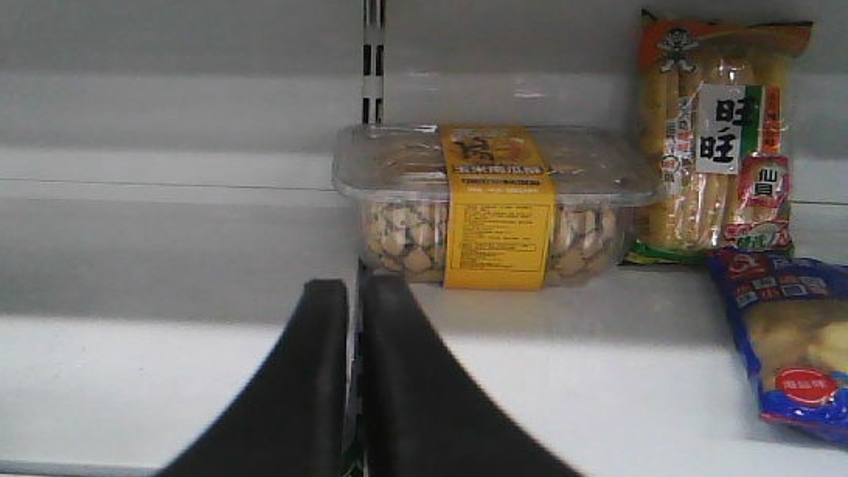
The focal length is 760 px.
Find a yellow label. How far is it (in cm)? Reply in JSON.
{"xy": [491, 202], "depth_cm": 53.2}
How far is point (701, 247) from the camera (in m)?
0.60
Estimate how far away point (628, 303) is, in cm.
56.0
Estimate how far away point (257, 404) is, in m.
0.08
